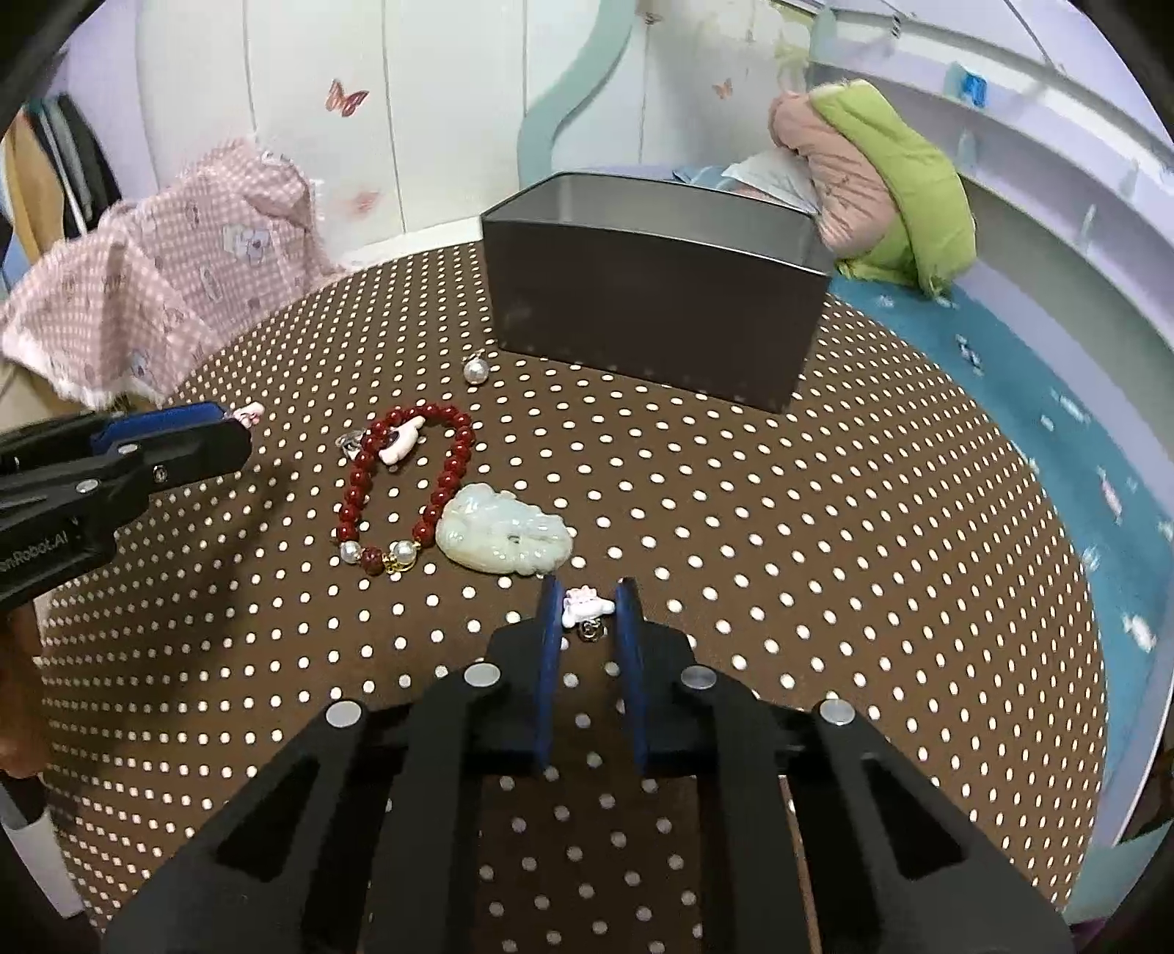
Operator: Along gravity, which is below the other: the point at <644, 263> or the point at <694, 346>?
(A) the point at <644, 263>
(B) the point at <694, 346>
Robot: B
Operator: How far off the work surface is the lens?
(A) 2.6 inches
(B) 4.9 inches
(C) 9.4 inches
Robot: B
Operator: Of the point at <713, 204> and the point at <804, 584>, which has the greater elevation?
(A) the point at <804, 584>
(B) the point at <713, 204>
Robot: B
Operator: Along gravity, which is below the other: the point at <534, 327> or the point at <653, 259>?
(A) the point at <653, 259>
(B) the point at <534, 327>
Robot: B
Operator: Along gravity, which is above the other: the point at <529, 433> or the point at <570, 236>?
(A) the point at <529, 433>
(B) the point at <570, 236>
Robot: B
